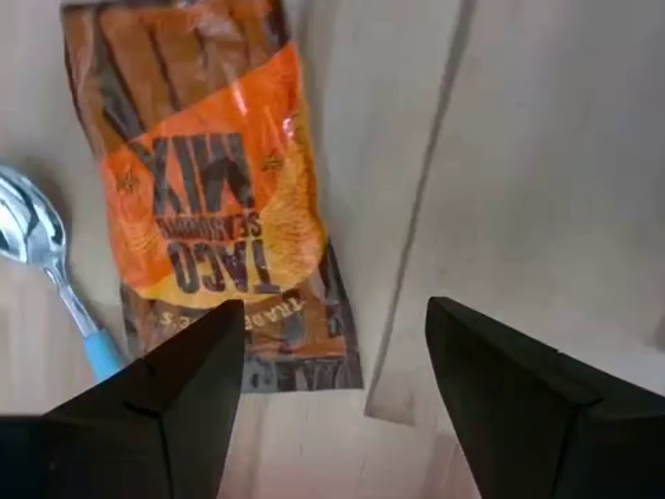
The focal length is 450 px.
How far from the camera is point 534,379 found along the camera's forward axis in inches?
2.89

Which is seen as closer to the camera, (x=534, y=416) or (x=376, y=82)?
(x=534, y=416)

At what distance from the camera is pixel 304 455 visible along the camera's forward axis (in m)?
0.159

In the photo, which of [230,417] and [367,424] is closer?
[230,417]

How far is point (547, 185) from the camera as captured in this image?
0.134 m

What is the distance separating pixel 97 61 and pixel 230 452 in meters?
0.133

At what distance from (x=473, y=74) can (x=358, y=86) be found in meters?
0.032

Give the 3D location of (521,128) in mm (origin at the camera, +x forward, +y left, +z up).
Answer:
(131, -53, 35)

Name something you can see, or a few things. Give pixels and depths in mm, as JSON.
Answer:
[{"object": "taco packet", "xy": [214, 208], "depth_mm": 126}, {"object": "spoon", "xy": [14, 228], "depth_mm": 135}]

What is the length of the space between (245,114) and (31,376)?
130 millimetres

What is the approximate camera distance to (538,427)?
0.073 meters

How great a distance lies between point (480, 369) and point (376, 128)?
0.246ft

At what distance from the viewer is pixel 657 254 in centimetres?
13.7

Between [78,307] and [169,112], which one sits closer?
[169,112]

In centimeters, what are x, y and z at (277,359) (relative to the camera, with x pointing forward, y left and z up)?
(15.0, 1.8, -3.7)

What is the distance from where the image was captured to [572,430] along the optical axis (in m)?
0.066

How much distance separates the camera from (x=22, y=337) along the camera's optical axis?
157mm

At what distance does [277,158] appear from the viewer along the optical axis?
0.121m
